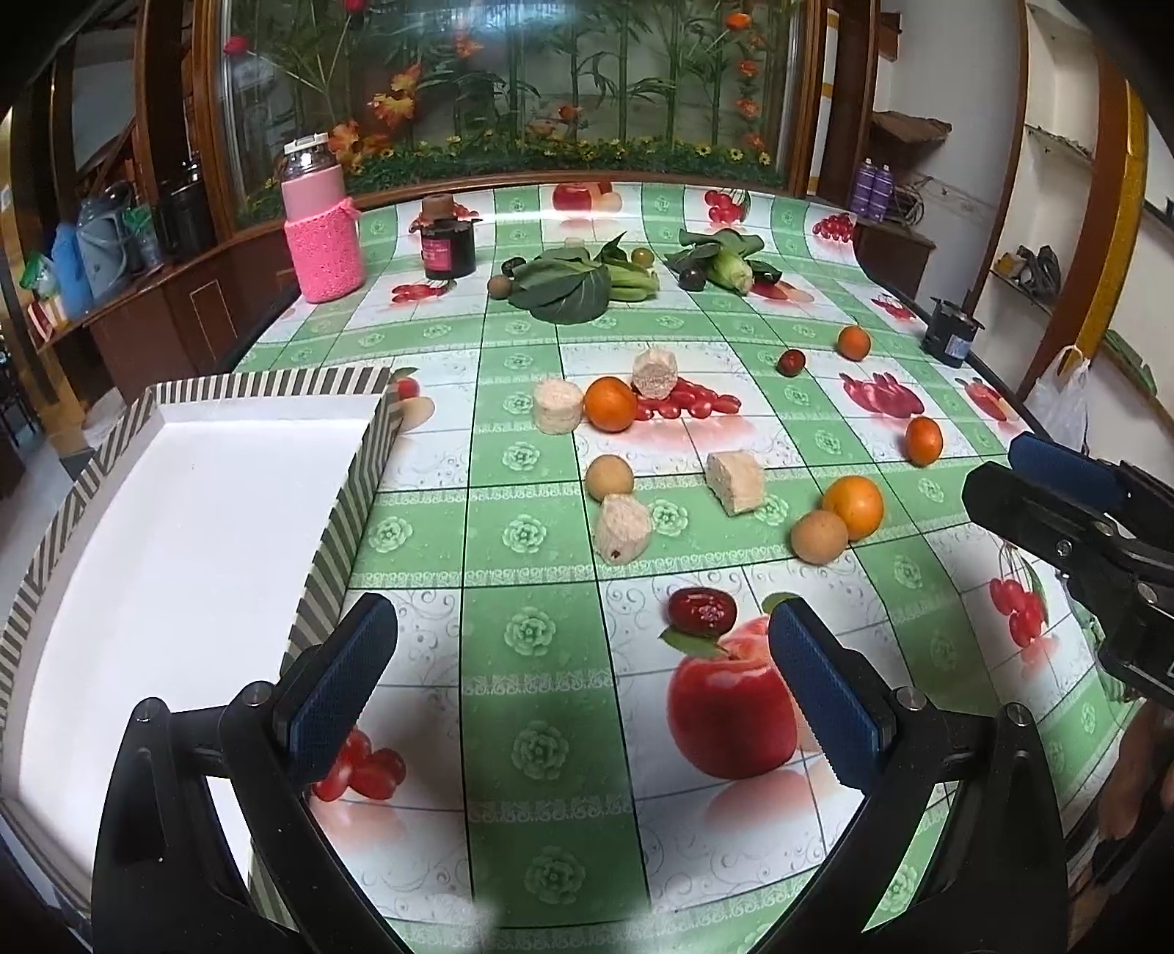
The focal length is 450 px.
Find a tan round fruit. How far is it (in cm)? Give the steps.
Position in the image: (609, 475)
Endpoints: (585, 482), (631, 470)
Size in the image = sqrt((631 - 585)^2 + (482 - 470)^2) = 48 px
Physical size ≈ 2.3 cm
Distance from the camera = focal length * physical size / size in the image = 450 * 2.3 / 48 = 21.6 cm
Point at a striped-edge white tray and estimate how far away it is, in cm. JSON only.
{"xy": [328, 571], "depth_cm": 16.0}
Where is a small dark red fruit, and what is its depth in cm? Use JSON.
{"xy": [698, 610], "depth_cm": 16.5}
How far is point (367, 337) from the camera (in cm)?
34.5
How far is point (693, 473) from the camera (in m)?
0.241
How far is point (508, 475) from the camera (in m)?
0.237
